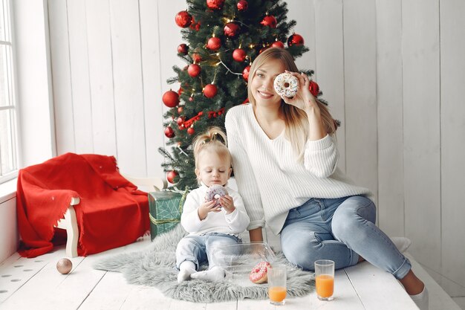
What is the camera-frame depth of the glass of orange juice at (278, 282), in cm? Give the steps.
Edge pixels: (276, 264), (277, 305)
Actual span across the line of sight ≈ 14.4 cm
Span in the image = √((277 − 276)² + (305 − 264)²) = 41 px
Focal length ≈ 570 px
Distance from the camera = focal length × actual span ÷ span in the image = 570 × 14.4 ÷ 41 = 200.2 cm
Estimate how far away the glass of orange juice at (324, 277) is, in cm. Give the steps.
Edge pixels: (324, 259), (324, 300)
Actual span across the line of sight ≈ 14.4 cm
Span in the image = 300 − 259 = 41 px
Distance from the camera = focal length × actual span ÷ span in the image = 570 × 14.4 ÷ 41 = 200.2 cm
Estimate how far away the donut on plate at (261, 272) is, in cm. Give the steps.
Edge pixels: (261, 261), (261, 283)
Actual span across the line of sight ≈ 8.6 cm
Span in the image = 283 − 261 = 22 px
Distance from the camera = focal length × actual span ÷ span in the image = 570 × 8.6 ÷ 22 = 222.8 cm
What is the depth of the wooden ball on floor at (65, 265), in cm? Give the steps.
Edge pixels: (64, 257), (64, 274)
Actual span across the line of sight ≈ 7.4 cm
Span in the image = 274 − 257 = 17 px
Distance from the camera = focal length × actual span ÷ span in the image = 570 × 7.4 ÷ 17 = 248.1 cm
